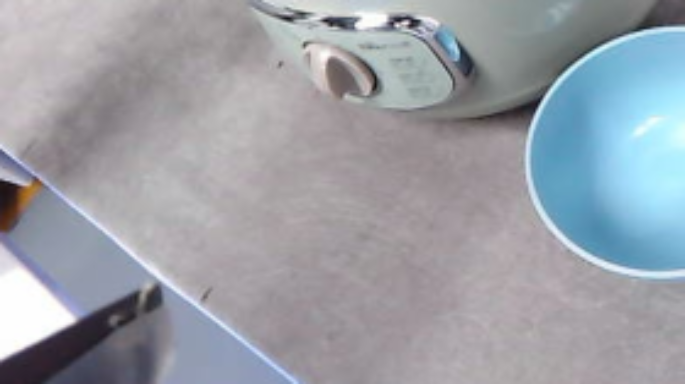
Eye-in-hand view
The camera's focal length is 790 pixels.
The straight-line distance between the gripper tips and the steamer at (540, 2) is 23.8 centimeters.
